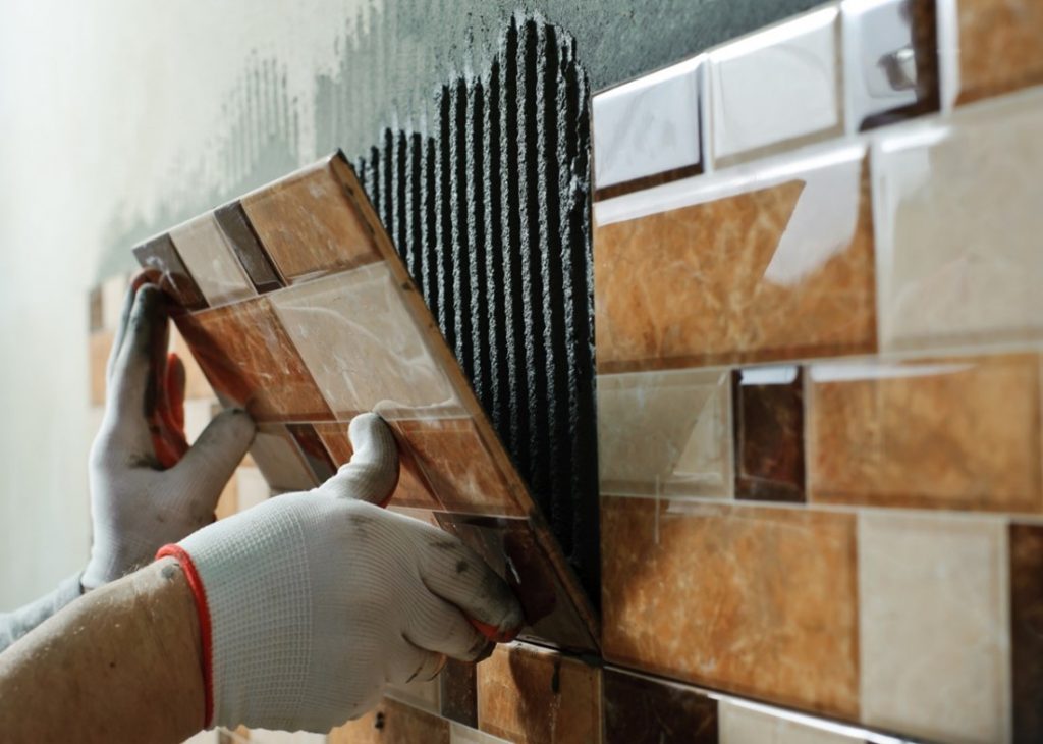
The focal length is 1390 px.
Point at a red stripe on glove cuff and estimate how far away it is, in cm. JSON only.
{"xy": [204, 622], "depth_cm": 60.0}
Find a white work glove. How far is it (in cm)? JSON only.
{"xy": [332, 599], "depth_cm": 61.2}
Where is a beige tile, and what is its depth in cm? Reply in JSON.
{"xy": [933, 625], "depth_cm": 51.1}
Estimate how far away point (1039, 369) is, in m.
0.483
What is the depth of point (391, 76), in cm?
79.3
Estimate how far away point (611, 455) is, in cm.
62.4
